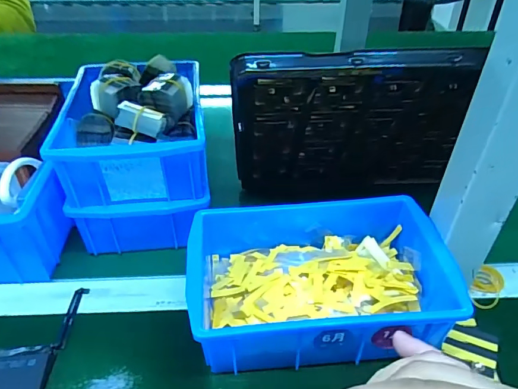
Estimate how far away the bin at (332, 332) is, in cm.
35.5
